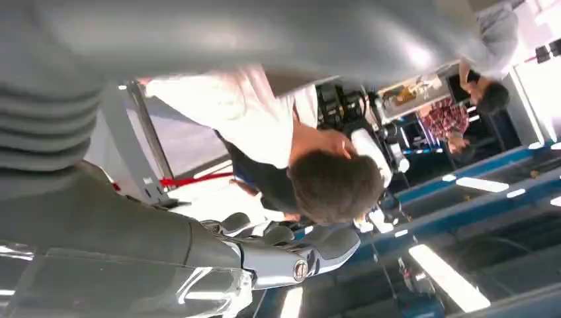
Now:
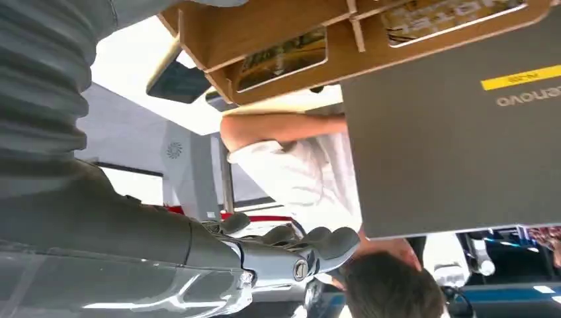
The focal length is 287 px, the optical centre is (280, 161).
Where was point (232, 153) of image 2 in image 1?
[148, 87]
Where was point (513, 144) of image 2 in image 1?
out of view
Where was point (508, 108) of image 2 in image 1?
out of view
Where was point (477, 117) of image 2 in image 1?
out of view
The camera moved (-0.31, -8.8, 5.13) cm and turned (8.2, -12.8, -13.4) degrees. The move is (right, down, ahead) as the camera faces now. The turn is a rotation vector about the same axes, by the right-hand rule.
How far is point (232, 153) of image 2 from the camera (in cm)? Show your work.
Same point in image 1: (148, 87)
Lens distortion: small
Corrected for the turn = (148, 87) rotated by (-8.2, 12.8, 13.4) degrees = (236, 114)
Shift in y = 114 - 153 = -39 px
Pixels from centre = 114 - 161 = -47 px
Depth = (focal length * move down - pixels from centre * move ahead) / shift = (287 * (-8.8) - (-47) * 5.13) / (-39) = (-2525.6 - (-241.11)) / (-39) = -2284.49 / (-39) = 58.6 cm
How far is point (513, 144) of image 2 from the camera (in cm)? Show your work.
Same point in image 1: out of view, so can't triangulate
Estimated depth: about 25.5 cm
